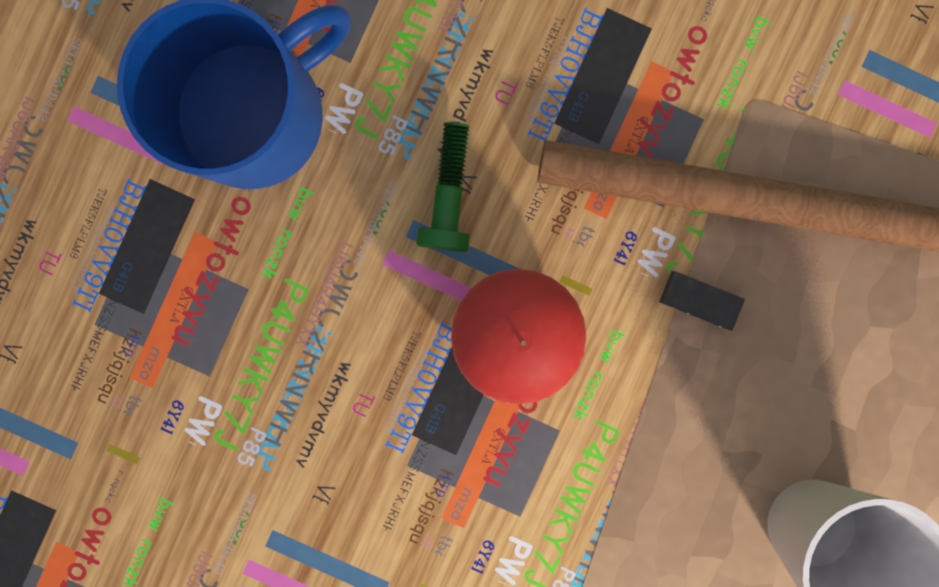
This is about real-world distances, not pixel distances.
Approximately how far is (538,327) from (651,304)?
10.0 centimetres

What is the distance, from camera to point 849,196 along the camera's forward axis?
55.2cm

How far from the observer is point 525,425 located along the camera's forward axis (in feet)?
1.891

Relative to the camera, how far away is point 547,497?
578 millimetres

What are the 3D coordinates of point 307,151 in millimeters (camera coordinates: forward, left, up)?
(552, 93, 81)

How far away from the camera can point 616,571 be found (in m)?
0.579

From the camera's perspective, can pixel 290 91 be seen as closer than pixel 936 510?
Yes

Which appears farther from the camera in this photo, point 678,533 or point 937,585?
point 678,533

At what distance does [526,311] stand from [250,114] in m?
0.203

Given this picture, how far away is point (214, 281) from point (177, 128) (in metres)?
0.091

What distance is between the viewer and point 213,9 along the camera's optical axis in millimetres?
482

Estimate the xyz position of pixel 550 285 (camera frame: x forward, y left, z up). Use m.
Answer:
(0.522, -0.044, 0.005)

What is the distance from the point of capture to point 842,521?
57.5 cm

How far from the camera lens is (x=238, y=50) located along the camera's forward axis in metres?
0.563

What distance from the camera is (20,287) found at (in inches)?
22.48

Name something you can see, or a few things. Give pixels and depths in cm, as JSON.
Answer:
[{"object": "mug", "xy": [226, 90], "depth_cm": 56.4}, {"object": "block", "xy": [702, 300], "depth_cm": 56.3}]

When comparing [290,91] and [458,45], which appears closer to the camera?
[290,91]

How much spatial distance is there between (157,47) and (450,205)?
176 millimetres
